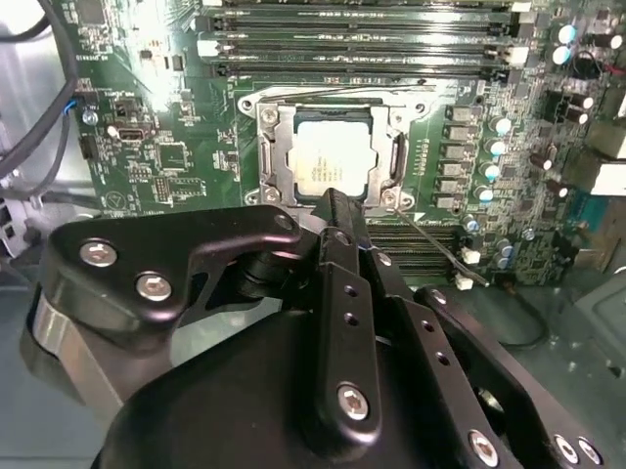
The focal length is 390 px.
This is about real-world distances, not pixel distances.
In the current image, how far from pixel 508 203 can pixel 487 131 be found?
0.167 ft

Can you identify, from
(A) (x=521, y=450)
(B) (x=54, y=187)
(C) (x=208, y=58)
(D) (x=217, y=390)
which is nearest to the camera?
(D) (x=217, y=390)

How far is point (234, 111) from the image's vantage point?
0.216 metres

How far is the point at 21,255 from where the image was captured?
26.0 cm

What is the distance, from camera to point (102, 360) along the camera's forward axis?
6.4 cm

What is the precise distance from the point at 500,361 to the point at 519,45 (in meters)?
0.159

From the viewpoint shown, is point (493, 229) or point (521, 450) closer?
point (521, 450)

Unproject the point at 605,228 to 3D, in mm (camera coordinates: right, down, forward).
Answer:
(176, -3, 229)

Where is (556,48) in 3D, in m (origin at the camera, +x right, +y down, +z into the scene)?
(0.123, -0.093, 0.193)

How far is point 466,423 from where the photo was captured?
0.068 m

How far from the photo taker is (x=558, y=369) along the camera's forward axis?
20.8 centimetres

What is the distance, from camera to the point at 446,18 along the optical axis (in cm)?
19.1

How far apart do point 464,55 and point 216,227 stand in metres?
0.172

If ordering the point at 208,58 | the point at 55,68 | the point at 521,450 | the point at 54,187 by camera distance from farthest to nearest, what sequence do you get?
the point at 54,187
the point at 55,68
the point at 208,58
the point at 521,450

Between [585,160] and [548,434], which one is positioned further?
[585,160]

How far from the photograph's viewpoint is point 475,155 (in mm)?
227

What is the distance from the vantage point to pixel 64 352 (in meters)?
0.069

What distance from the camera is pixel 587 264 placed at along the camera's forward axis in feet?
0.764

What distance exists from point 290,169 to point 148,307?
167 millimetres

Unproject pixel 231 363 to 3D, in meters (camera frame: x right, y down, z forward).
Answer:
(-0.014, 0.023, 0.068)

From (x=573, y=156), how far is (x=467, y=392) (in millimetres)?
207

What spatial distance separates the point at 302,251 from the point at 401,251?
156 mm
